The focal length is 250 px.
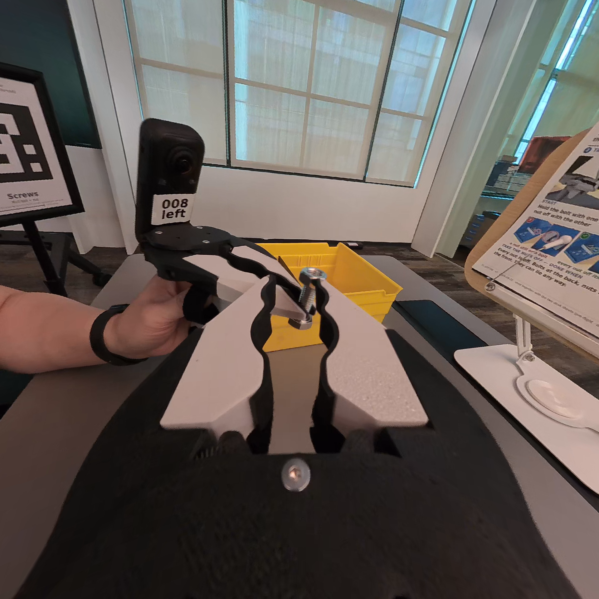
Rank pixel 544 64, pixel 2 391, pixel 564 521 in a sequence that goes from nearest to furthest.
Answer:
pixel 564 521 → pixel 2 391 → pixel 544 64

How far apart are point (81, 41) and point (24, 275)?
162.8cm

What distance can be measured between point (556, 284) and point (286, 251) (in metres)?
0.407

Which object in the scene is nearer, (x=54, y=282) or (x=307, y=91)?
(x=54, y=282)

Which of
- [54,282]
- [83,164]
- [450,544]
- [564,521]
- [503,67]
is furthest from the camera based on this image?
[503,67]

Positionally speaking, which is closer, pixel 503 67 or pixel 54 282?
pixel 54 282

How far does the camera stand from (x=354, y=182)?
291.7 centimetres

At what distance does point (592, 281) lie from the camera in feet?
0.890

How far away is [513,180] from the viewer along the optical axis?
2873mm

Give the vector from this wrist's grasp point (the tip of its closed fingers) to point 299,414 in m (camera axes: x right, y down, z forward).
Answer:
(0.001, 0.154, 0.152)

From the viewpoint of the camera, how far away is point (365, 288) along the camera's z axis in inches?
18.83

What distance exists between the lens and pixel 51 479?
22.2cm

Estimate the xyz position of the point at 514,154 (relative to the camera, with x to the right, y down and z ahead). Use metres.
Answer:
(2.760, -1.853, 3.220)

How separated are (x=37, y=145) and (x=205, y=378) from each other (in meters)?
0.885

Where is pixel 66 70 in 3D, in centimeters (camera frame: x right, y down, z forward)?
(-84.8, -83.5, 91.5)

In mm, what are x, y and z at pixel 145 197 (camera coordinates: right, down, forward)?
(-126, -83, 205)

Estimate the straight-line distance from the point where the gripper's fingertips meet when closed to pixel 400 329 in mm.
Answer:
387

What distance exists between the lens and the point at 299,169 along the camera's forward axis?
9.030 feet

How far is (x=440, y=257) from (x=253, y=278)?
12.215 feet

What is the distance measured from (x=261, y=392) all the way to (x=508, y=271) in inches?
15.77

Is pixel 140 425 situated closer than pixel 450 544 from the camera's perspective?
No

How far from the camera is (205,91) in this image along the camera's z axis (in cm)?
223.5

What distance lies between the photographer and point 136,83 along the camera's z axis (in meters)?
2.049

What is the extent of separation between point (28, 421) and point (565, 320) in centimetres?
58.8

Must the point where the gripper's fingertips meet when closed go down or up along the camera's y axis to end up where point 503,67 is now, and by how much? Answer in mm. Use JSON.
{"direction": "up", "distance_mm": 2153}

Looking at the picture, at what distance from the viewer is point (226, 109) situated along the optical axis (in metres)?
2.334

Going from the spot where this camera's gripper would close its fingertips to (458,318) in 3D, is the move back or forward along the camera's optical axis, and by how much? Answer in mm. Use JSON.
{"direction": "forward", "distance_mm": 384}
